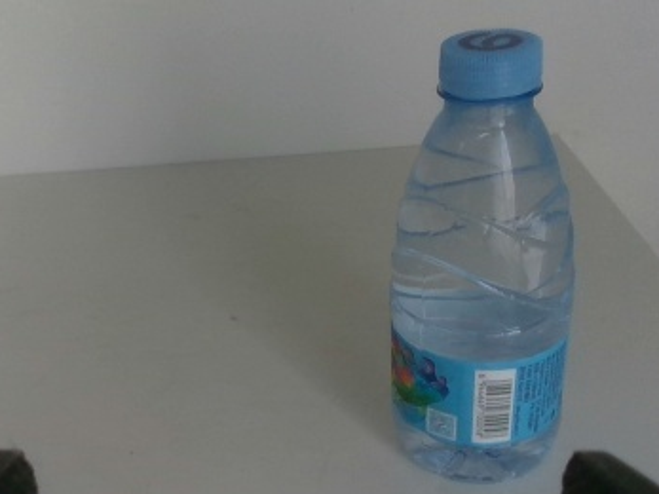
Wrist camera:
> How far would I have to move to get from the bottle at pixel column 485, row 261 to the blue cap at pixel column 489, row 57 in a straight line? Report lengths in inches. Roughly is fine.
3 in.
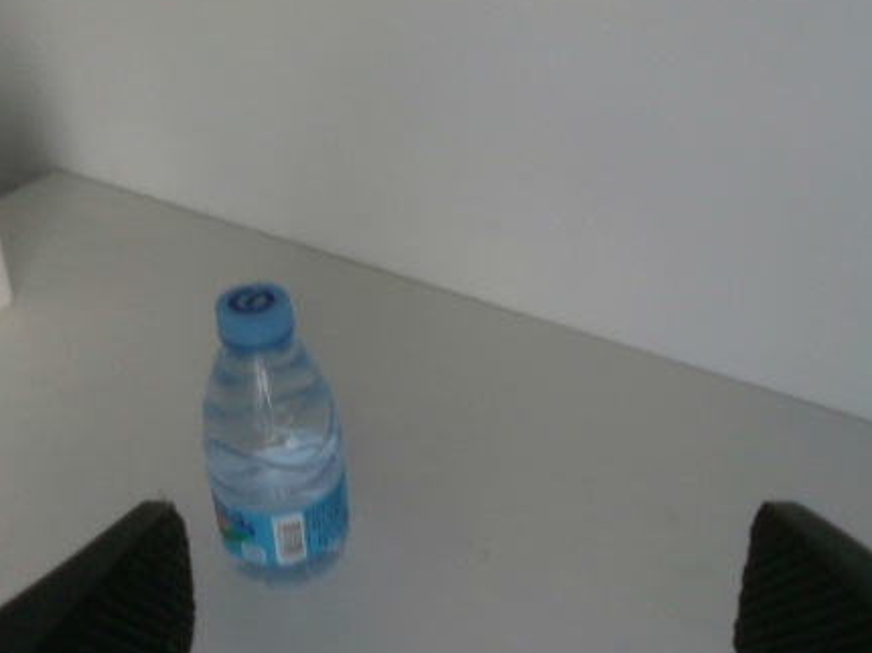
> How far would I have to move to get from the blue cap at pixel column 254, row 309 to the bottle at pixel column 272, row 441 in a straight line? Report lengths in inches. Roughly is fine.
2 in.
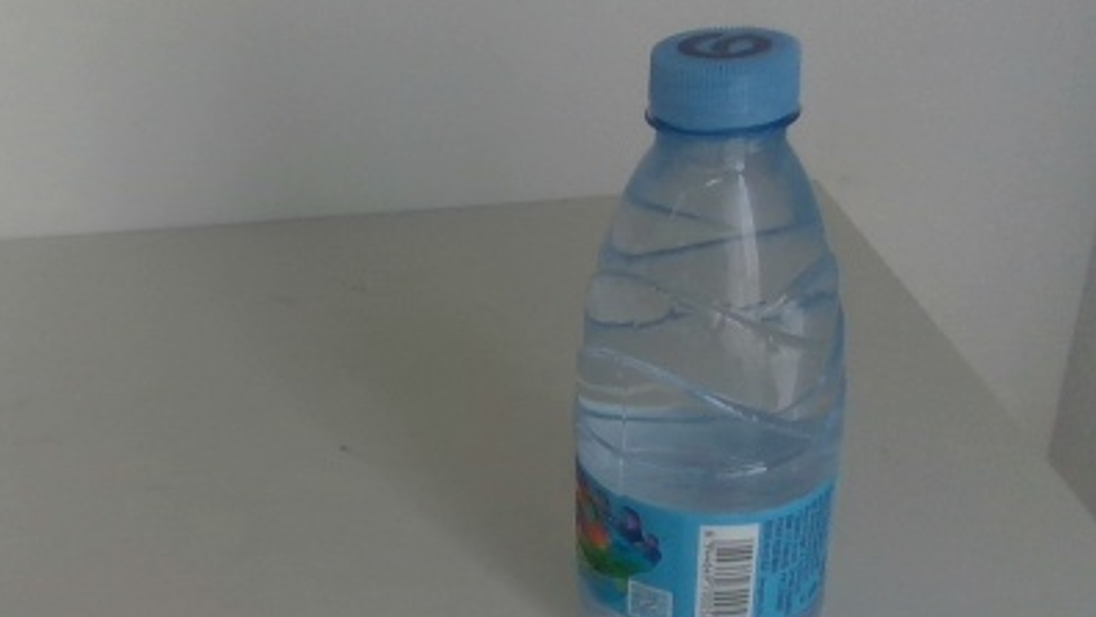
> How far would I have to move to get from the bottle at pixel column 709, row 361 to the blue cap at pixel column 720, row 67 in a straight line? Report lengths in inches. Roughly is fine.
3 in.
